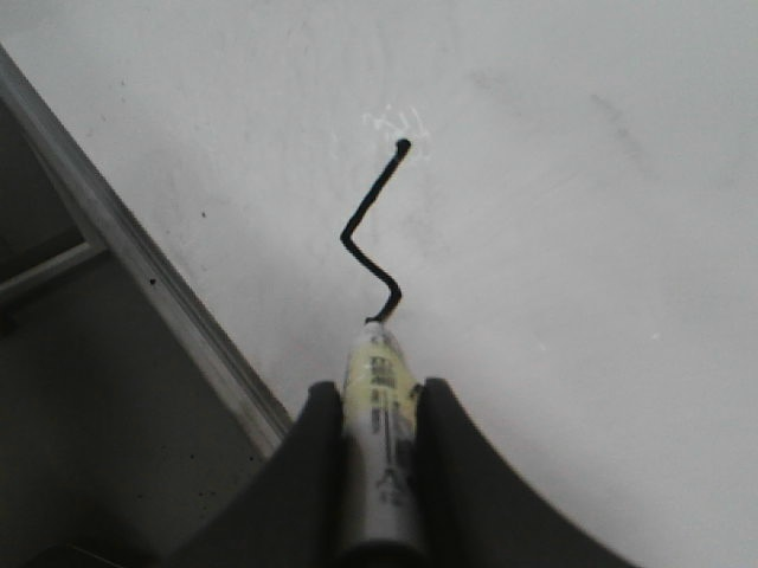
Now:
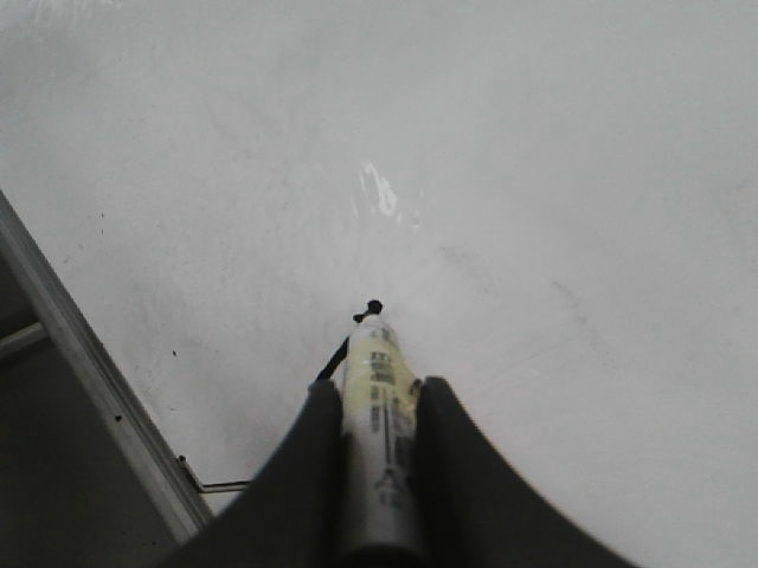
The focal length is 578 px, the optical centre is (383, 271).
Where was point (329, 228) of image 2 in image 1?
[354, 69]
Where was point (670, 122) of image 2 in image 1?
out of view
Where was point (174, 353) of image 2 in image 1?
[203, 214]
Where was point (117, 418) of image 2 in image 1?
[152, 281]
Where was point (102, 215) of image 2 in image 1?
[122, 84]
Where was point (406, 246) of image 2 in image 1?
[435, 78]
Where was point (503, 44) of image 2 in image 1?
out of view
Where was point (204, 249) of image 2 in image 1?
[226, 106]
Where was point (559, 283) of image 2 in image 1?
[599, 96]
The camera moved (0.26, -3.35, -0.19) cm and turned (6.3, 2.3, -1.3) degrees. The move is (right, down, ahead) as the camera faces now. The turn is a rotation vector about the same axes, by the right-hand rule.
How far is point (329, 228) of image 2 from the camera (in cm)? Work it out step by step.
In image 1: (354, 69)
Lens distortion: small
Without the rotation = (354, 69) rotated by (-6.3, -2.3, 1.3) degrees = (336, 137)
Disparity in y = 137 - 228 = -91 px
Pixels from centre = 137 - 271 = -134 px
Depth = (focal length * move down - pixels from centre * move ahead) / disparity = (578 * (-3.35) - (-134) * (-0.19)) / (-91) = (-1936.3 - 25.46) / (-91) = -1961.76 / (-91) = 21.6 cm
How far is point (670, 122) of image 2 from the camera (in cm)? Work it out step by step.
In image 1: out of view, so can't triangulate
Depth by eye ~ 16.5 cm
